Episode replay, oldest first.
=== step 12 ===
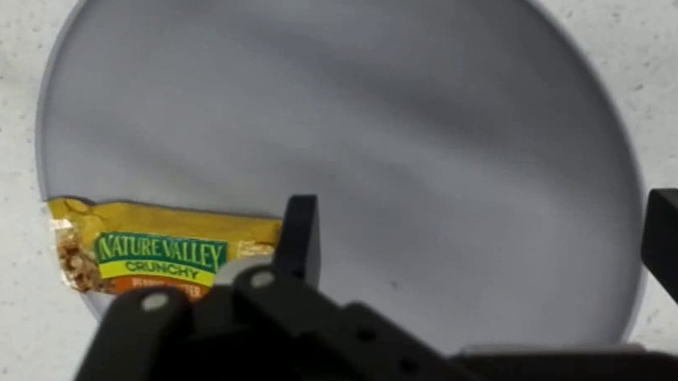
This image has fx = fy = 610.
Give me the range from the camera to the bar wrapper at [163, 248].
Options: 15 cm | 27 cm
27 cm
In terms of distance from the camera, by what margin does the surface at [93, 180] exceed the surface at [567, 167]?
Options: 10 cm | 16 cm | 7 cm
7 cm
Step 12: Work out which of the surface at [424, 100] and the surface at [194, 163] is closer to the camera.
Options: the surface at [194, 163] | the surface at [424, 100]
the surface at [424, 100]
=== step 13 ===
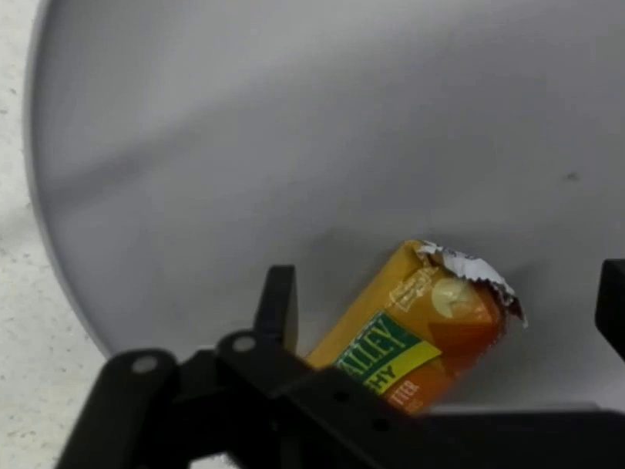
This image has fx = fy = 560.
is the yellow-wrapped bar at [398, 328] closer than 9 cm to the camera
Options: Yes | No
No
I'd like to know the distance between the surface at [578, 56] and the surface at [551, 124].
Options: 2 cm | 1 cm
2 cm
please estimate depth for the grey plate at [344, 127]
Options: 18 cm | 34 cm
18 cm
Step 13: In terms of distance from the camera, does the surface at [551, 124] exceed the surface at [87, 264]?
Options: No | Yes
No
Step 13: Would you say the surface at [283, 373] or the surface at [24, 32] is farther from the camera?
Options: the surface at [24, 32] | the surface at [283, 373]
the surface at [24, 32]
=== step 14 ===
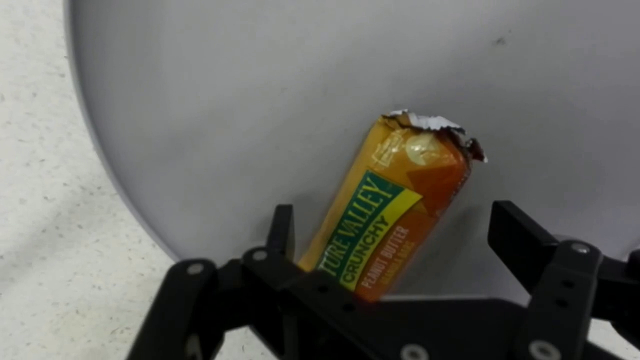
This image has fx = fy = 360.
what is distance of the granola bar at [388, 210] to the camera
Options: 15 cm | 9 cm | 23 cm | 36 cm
15 cm
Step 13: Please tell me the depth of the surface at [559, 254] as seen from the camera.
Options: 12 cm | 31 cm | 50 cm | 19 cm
19 cm
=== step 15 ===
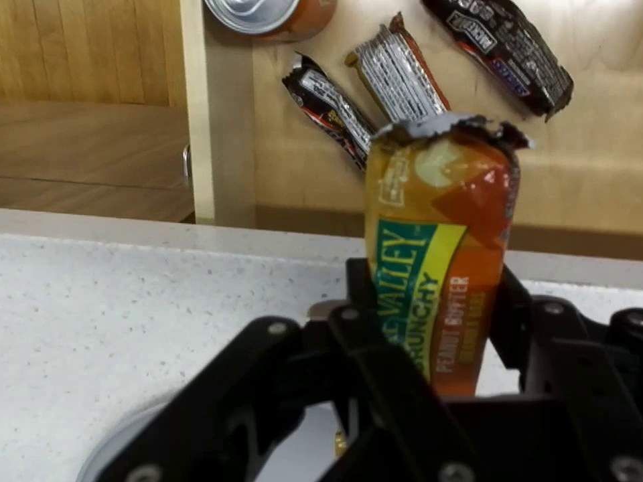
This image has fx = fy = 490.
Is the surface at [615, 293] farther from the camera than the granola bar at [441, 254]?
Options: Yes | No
Yes
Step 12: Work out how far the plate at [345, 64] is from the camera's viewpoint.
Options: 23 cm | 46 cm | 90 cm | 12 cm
23 cm
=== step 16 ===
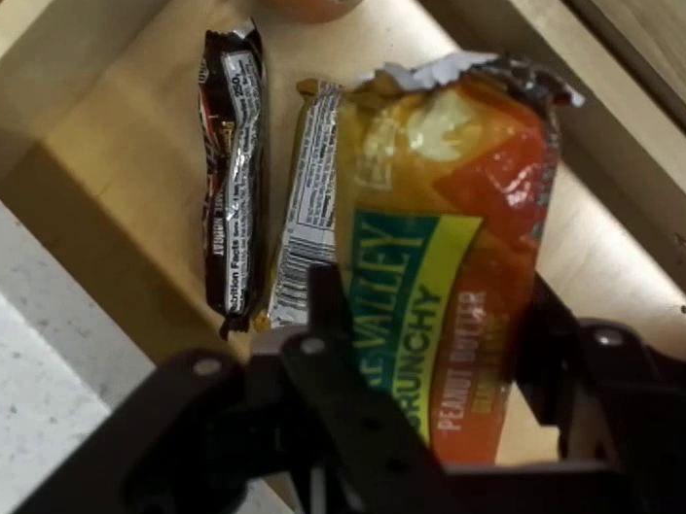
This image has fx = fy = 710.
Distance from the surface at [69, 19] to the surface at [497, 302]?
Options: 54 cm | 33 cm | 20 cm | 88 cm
20 cm
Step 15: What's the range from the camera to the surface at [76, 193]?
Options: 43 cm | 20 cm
43 cm
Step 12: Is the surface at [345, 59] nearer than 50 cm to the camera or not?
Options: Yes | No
Yes
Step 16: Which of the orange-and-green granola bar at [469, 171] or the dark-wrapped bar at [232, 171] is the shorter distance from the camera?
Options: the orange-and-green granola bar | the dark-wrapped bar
the orange-and-green granola bar
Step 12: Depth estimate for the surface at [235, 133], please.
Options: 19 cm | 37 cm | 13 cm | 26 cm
26 cm
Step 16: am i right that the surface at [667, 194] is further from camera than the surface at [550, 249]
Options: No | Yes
No
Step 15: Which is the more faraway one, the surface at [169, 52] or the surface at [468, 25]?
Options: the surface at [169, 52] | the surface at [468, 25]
the surface at [169, 52]
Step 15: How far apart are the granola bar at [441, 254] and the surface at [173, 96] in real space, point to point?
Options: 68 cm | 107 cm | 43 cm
107 cm
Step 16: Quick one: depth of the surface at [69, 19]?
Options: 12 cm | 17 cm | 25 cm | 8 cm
25 cm
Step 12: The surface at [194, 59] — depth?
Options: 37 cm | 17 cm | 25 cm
25 cm
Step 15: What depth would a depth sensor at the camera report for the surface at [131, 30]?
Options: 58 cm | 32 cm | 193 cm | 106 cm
106 cm
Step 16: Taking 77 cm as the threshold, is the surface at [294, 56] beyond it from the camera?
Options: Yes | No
No
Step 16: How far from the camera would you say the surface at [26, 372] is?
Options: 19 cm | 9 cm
19 cm
